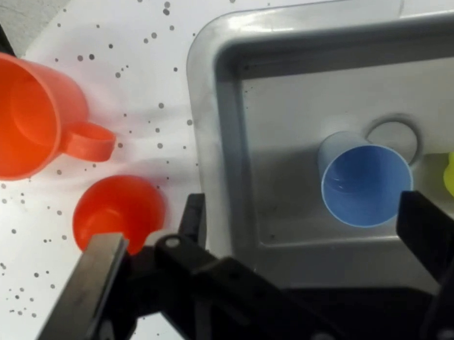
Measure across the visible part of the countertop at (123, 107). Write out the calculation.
Physical size ≈ 11.3 cm
Edge pixels: (41, 34), (198, 173)
Size in pixels = sqrt((198 - 41)^2 + (173 - 34)^2) = 210 px
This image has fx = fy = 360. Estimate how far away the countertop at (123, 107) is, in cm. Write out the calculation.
Depth = focal length * physical size / size in pixels = 360 * 11.3 / 210 = 19.4 cm
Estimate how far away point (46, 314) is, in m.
0.238
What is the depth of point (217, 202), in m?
0.202
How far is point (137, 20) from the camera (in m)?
0.186
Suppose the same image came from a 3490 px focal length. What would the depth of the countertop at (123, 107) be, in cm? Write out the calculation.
Depth = focal length * physical size / size in pixels = 3490 * 11.3 / 210 = 187.8 cm
